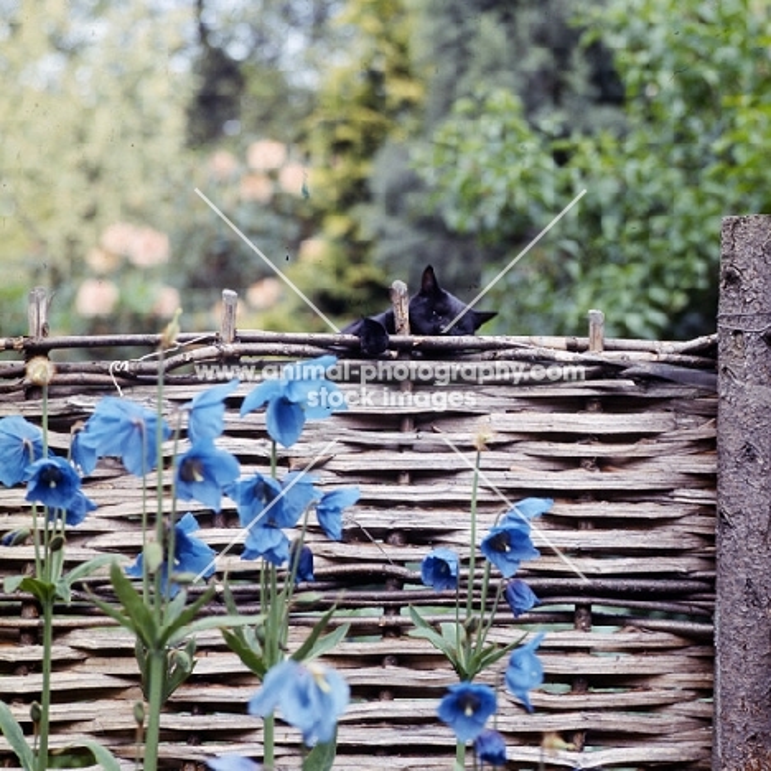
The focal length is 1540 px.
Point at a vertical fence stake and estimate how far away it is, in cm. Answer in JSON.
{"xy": [228, 317], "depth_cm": 214.8}
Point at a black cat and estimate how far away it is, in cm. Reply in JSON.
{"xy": [420, 317], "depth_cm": 220.1}
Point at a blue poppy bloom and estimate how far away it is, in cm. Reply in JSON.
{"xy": [295, 399], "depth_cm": 169.9}
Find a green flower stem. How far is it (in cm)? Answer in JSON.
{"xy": [473, 541], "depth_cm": 185.1}
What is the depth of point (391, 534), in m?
2.178
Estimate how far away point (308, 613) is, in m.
2.169
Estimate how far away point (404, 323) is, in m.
2.179
